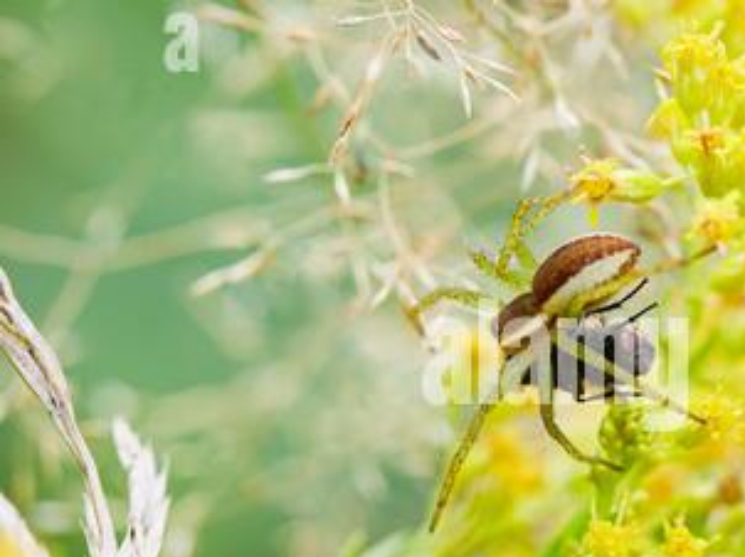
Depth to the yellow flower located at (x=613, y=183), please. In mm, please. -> 154 mm, roughly.
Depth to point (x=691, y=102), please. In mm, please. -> 153 mm, roughly.
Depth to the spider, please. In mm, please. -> 151 mm, roughly.
